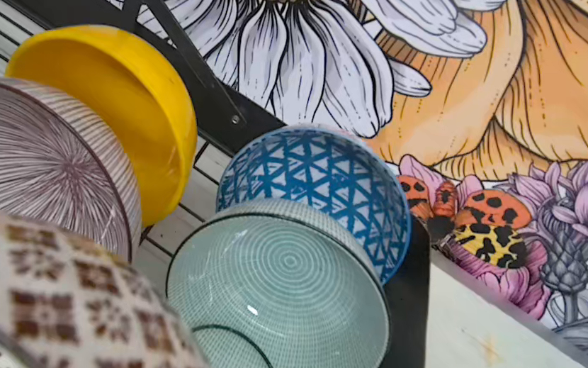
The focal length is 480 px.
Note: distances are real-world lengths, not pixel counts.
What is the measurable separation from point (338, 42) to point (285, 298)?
0.212 m

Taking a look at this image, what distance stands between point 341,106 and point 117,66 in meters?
0.236

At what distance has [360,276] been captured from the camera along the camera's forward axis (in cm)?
24.2

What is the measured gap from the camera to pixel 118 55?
214 millimetres

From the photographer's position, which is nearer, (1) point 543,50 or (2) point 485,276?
(1) point 543,50

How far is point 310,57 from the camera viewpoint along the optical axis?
0.410 m

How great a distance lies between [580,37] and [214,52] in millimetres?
280

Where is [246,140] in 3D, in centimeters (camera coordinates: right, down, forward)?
(-3.7, -2.9, 33.8)

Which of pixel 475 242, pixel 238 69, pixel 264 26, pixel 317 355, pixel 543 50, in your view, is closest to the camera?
pixel 317 355

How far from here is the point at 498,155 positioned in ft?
1.378

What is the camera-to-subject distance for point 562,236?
0.449 meters

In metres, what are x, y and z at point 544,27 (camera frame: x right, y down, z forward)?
(0.172, -0.103, 0.359)

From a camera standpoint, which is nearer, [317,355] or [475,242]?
[317,355]

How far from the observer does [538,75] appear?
37.7cm

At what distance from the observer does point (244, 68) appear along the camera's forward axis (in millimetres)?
431

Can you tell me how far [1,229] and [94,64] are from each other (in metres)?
0.183

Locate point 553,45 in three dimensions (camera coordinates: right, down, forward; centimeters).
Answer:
(18.1, -9.2, 36.4)

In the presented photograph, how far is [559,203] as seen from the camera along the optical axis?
43.2 cm

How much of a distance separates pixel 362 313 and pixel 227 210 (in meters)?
0.088

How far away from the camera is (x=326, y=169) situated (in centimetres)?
27.9

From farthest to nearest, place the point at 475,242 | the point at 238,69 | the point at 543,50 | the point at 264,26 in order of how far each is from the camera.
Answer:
the point at 475,242 → the point at 238,69 → the point at 264,26 → the point at 543,50

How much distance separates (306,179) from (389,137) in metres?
0.178
